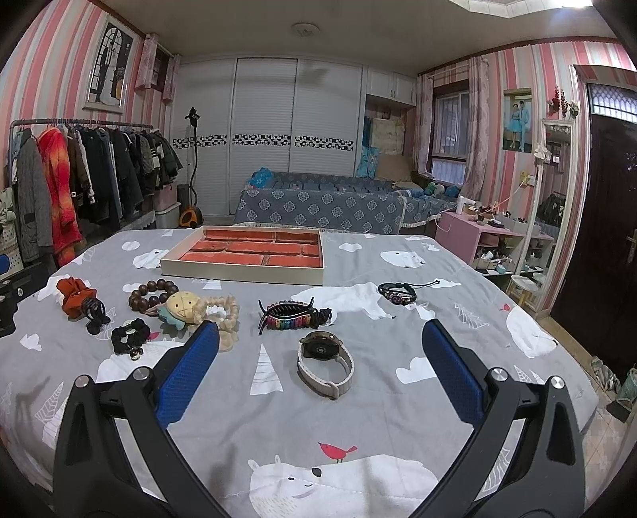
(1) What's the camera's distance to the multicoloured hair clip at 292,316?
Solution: 1.1 ft
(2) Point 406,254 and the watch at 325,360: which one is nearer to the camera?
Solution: The watch at 325,360
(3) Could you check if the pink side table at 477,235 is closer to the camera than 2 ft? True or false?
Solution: False
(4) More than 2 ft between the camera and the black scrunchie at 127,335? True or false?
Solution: False
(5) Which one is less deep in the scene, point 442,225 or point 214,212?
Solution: Point 442,225
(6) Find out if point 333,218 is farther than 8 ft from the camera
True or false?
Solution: False
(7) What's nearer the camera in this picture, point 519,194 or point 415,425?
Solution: Point 415,425
